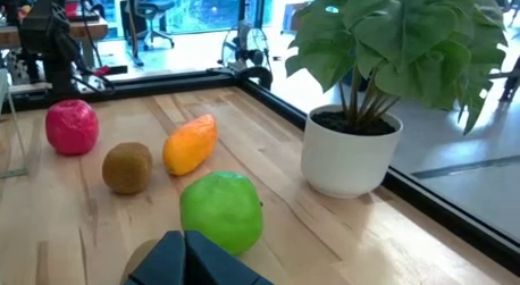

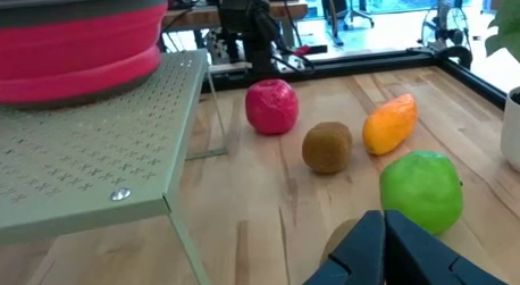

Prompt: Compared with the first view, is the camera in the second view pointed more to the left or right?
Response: Left

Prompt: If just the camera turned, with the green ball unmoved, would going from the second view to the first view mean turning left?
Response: No

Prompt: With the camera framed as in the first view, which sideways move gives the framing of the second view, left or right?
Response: Left

